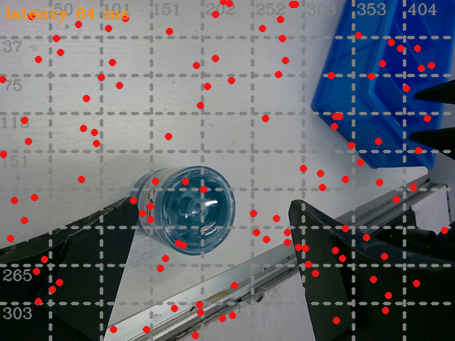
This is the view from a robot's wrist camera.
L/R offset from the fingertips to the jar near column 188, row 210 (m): left 0.02
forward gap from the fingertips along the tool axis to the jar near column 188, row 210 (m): 0.02
